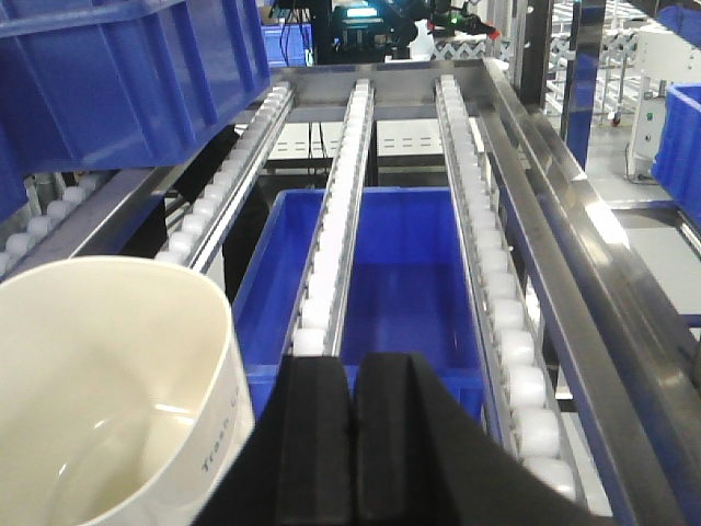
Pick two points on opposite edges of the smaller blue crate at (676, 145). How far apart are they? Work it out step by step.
True size ≈ 19.9 cm
Endpoints: (676, 84), (676, 202)
Apparent size = 202 − 84 = 118 px
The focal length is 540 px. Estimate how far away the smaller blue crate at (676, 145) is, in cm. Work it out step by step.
Depth = focal length × true size ÷ apparent size = 540 × 19.9 ÷ 118 = 91.1 cm
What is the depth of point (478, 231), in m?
0.510
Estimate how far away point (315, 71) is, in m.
0.947
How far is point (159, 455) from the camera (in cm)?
30.5
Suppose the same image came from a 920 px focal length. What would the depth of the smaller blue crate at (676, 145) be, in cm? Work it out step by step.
Depth = focal length × true size ÷ apparent size = 920 × 19.9 ÷ 118 = 155.2 cm
